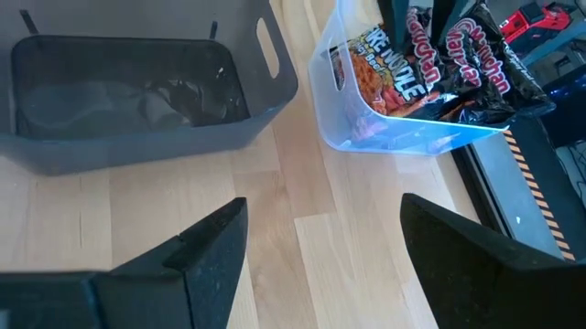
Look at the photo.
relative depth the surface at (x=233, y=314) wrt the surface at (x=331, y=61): -9.0 cm.
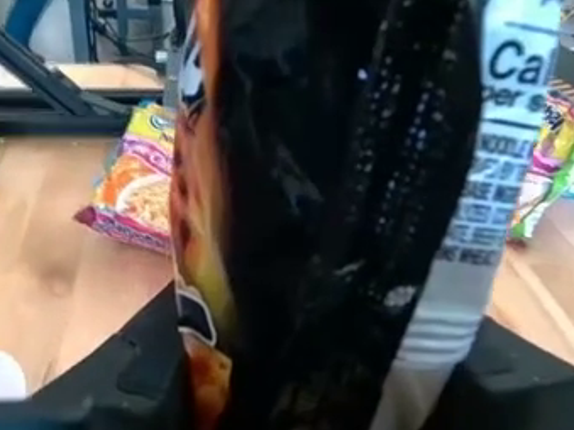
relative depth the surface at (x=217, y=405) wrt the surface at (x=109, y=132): -44.0 cm.
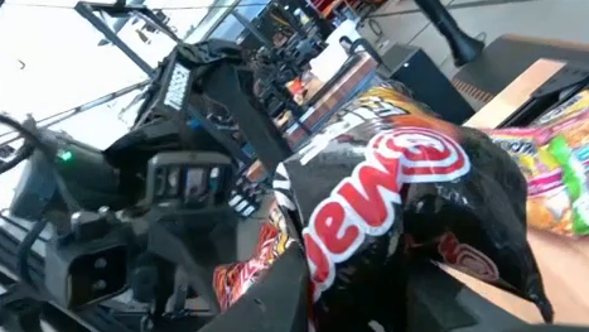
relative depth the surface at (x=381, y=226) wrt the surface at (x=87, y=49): -319.6 cm.
